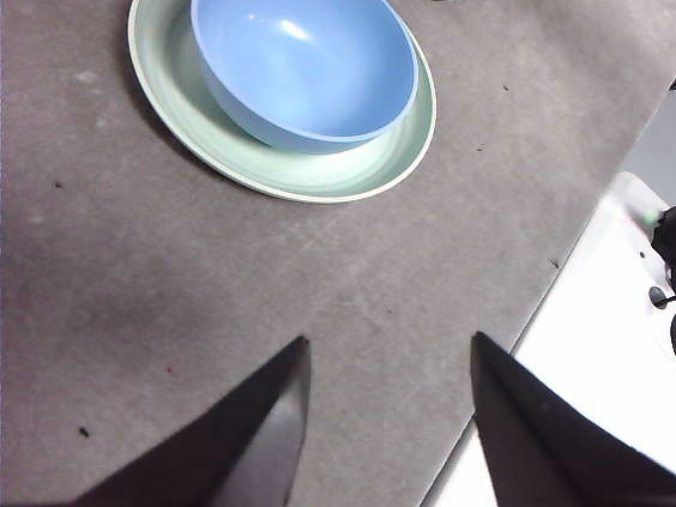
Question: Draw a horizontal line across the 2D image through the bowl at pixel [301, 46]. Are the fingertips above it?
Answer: No.

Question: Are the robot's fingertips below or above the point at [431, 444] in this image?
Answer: The robot's fingertips appear above the point at [431, 444] in the image.

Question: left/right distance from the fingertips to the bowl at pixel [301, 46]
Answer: Around 65 mm left.

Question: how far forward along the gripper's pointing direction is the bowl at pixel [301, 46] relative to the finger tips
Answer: Approximately 299 mm.

